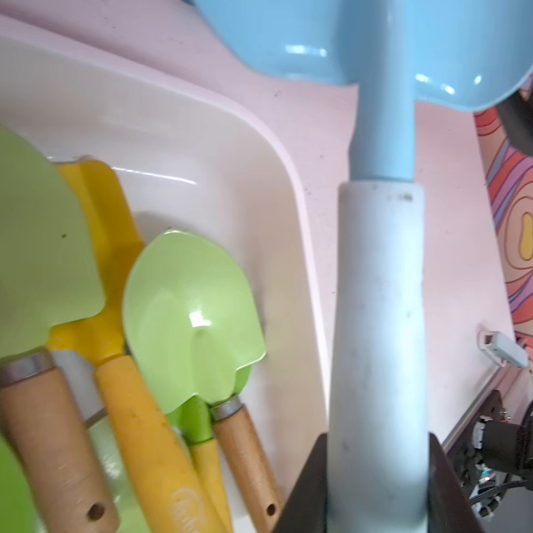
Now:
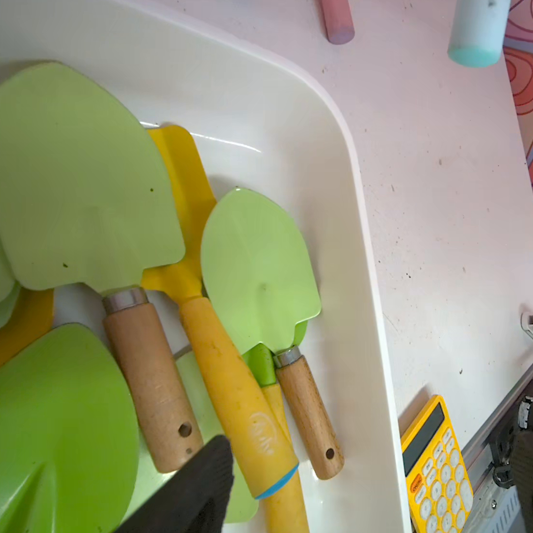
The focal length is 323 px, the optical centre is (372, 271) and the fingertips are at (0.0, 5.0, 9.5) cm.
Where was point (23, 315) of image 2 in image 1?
out of view
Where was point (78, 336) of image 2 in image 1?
out of view
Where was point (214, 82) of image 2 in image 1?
[139, 116]
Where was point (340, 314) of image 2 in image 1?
[285, 357]
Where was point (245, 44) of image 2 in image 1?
[172, 81]
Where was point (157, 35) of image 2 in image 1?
[64, 70]
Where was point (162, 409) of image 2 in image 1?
[67, 492]
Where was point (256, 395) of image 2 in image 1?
[182, 467]
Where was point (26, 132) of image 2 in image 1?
out of view
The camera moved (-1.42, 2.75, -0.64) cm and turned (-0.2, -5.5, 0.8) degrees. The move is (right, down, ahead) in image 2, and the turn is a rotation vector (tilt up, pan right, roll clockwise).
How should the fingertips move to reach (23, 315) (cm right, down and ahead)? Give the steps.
In image 1: out of view, so can't triangulate
Depth by eye ≈ 13.8 cm
Right of the camera = (x - centre x) × depth / focal length = (23 - 372) × 13.8 / 323 = -14.9 cm
Down from the camera = (y - centre y) × depth / focal length = (315 - 271) × 13.8 / 323 = 1.9 cm
Offset = (right, down, depth) - fingertips = (-14.9, 1.9, 13.8) - (0.0, 5.0, 9.5) = (-14.9, -3.1, 4.3) cm
Between the fingers? no
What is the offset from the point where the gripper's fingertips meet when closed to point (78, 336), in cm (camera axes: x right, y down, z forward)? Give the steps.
In image 1: out of view, so can't triangulate
Depth by eye ≈ 14.5 cm
Right of the camera = (x - centre x) × depth / focal length = (78 - 372) × 14.5 / 323 = -13.2 cm
Down from the camera = (y - centre y) × depth / focal length = (336 - 271) × 14.5 / 323 = 2.9 cm
Offset = (right, down, depth) - fingertips = (-13.2, 2.9, 14.5) - (0.0, 5.0, 9.5) = (-13.2, -2.1, 5.0) cm
Between the fingers? no
